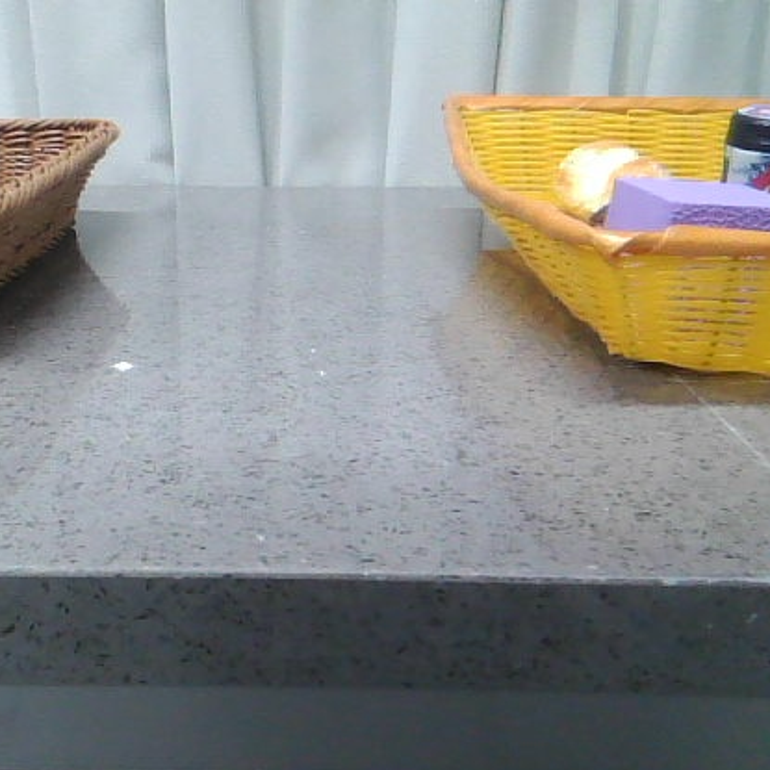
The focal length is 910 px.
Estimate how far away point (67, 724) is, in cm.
29.6
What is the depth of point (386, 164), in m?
0.83
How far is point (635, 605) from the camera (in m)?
0.25
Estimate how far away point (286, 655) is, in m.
0.26
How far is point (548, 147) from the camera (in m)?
0.67
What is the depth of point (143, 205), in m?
0.84
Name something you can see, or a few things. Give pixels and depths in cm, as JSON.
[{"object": "white curtain", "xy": [193, 93], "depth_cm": 79.8}]
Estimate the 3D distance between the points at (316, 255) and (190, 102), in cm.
17.6
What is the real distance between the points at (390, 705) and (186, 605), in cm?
8.1
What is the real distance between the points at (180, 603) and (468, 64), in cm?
67.4
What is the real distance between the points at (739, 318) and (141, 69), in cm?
61.3
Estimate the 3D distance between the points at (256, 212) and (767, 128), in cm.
44.4
